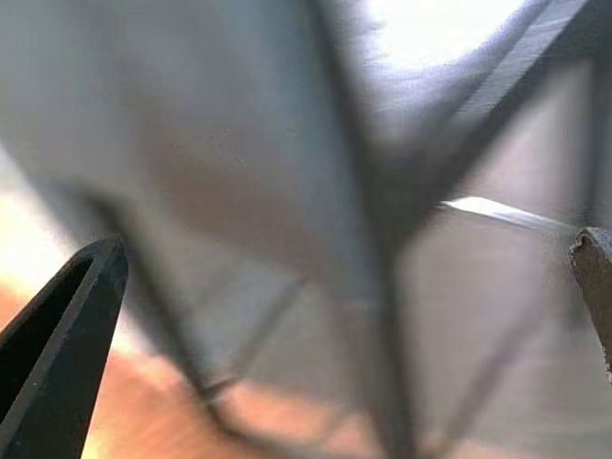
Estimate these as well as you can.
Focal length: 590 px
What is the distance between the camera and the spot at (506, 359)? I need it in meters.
0.847 meters

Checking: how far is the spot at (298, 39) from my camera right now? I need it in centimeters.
23.7 centimeters

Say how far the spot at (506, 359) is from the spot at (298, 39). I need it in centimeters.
72.7 centimeters

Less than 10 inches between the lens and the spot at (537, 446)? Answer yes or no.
no

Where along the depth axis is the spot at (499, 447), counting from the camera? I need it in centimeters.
75.9 centimeters

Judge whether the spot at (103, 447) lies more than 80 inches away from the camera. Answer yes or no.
no

